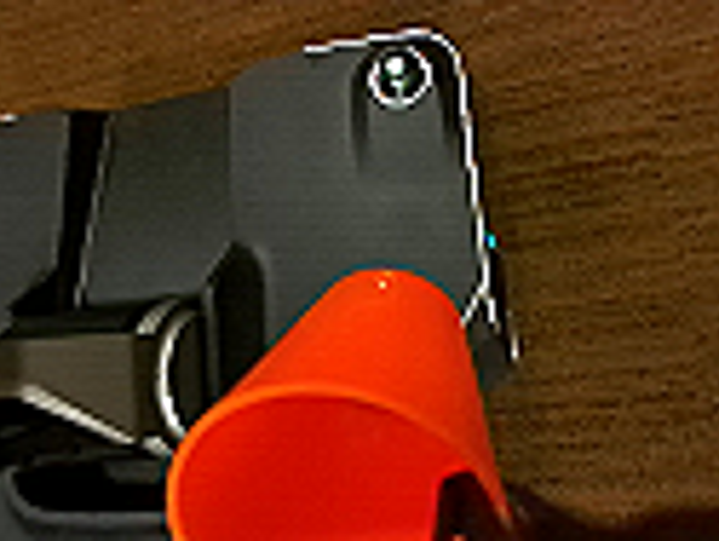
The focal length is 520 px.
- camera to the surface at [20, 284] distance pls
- 555 millimetres
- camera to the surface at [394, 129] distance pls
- 465 millimetres
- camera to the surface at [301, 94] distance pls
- 502 millimetres
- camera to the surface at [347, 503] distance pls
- 170 millimetres
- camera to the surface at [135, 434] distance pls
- 371 millimetres
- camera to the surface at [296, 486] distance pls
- 166 millimetres
